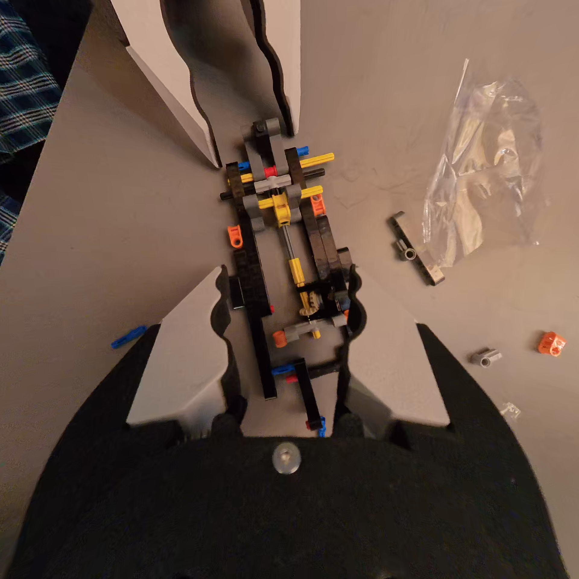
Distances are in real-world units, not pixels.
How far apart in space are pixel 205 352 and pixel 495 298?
7.65 inches

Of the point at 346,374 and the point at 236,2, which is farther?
the point at 236,2

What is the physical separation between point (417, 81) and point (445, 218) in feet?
0.314

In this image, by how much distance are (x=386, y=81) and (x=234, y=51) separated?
0.349ft

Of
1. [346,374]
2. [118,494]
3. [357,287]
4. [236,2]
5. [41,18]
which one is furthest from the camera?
[41,18]

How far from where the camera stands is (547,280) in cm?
16.9

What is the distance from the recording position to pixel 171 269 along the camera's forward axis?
168mm

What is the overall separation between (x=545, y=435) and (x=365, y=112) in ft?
0.846

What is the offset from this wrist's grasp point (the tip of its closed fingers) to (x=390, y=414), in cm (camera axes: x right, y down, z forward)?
(2.5, 4.7, -9.1)

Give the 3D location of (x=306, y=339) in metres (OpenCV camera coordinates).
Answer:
(0.012, 0.035, 0.169)

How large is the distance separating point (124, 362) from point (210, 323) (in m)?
0.027

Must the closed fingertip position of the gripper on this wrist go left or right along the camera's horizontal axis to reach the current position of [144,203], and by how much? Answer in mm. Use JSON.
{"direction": "left", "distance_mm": 100}

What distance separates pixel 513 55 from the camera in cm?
16.7

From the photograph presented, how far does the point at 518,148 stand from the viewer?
0.168 metres

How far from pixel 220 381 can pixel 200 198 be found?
0.457 ft

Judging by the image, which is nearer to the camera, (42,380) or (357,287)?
(357,287)

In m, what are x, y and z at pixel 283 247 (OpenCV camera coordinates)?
(-0.004, -0.029, 0.169)

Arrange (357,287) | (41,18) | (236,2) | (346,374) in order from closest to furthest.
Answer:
(346,374)
(357,287)
(236,2)
(41,18)

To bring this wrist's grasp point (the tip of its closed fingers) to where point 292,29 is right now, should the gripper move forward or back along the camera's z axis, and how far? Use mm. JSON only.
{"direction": "back", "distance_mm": 29}

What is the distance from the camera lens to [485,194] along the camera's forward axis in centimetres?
16.9

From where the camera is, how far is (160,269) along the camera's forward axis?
0.168 meters

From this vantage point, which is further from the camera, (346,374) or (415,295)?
(415,295)

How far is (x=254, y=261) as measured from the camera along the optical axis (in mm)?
160

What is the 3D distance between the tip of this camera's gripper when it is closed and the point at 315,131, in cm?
9.7

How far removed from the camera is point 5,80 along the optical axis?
0.199m

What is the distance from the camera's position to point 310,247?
163mm

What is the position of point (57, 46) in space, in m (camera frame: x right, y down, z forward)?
(-0.214, -0.224, 0.224)
